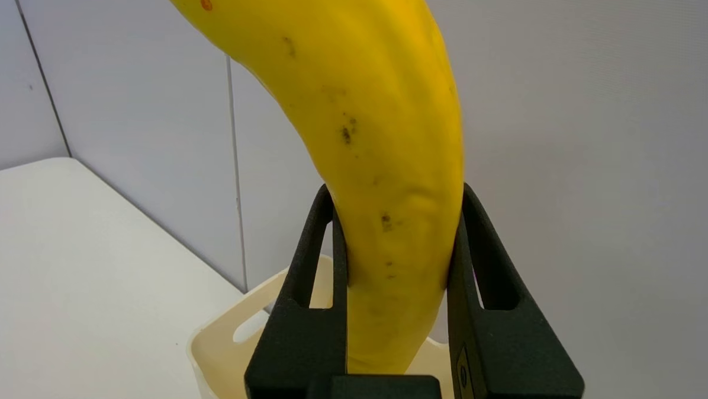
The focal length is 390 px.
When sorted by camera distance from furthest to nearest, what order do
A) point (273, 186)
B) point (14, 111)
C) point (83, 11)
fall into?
point (14, 111) > point (83, 11) > point (273, 186)

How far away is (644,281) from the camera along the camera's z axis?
0.144 m

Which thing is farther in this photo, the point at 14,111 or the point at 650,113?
the point at 14,111

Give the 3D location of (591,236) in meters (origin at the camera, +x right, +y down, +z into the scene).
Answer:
(0.094, 0.015, 0.150)

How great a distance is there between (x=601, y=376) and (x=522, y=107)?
0.412 feet

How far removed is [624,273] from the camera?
0.482 feet

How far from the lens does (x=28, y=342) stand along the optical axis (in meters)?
0.315

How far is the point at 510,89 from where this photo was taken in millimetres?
149

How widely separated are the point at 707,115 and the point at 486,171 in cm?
7.4

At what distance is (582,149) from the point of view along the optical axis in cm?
14.0

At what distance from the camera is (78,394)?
28.3 cm

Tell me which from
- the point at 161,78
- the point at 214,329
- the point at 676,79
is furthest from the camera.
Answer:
the point at 161,78

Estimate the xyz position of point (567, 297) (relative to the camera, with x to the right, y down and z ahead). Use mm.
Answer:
(94, 43, 166)

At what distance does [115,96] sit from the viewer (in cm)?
39.6

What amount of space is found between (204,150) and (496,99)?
24.9 cm

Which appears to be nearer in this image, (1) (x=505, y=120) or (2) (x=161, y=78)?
(1) (x=505, y=120)

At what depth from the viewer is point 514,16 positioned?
0.139m

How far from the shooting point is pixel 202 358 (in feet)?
0.643

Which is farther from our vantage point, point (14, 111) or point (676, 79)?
point (14, 111)

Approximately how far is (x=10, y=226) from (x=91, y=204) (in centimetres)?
7.9

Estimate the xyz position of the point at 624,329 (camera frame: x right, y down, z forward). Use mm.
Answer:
(111, 53, 155)

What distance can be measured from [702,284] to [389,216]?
124 mm

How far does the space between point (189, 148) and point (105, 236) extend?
184mm
